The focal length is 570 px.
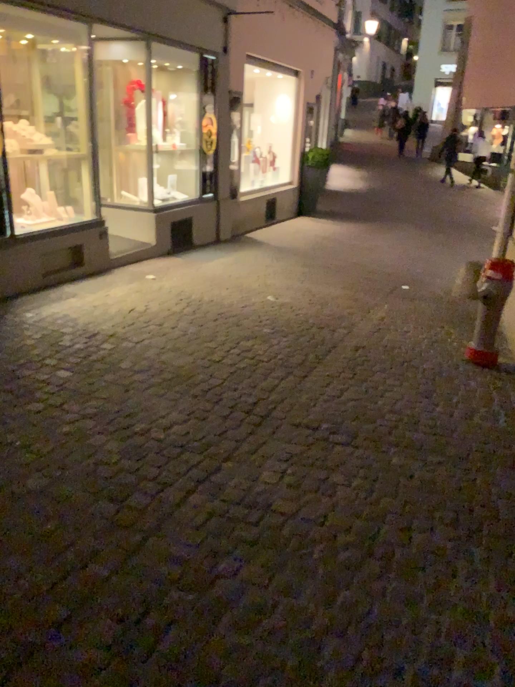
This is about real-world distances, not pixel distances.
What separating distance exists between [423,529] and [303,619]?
0.70 meters

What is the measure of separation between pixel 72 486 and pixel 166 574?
66 centimetres

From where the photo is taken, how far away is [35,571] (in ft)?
6.22

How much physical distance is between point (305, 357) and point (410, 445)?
4.47 ft

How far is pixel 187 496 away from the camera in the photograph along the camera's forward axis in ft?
7.84

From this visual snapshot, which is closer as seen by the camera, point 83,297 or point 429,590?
point 429,590

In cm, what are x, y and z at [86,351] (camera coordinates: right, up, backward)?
(-114, -10, -382)

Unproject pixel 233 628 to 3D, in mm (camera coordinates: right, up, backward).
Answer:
(-69, -875, -1720)

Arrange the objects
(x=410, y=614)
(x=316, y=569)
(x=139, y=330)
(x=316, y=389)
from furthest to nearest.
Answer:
1. (x=139, y=330)
2. (x=316, y=389)
3. (x=316, y=569)
4. (x=410, y=614)

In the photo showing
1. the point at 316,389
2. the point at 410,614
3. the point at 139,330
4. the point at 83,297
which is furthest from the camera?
the point at 83,297

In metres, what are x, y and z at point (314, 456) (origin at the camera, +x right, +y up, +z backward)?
(0.28, -0.58, -2.79)

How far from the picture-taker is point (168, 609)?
70.3 inches

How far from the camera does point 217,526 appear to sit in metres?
2.20

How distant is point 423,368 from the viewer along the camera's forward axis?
4047mm

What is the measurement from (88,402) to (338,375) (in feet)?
5.35

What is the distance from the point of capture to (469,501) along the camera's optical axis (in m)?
2.43

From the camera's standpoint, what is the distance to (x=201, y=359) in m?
3.92

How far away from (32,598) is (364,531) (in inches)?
46.8

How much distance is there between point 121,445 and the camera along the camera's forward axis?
8.96ft

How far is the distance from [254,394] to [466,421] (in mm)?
1220

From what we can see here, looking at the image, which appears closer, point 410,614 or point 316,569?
point 410,614

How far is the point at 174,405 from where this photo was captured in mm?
3217
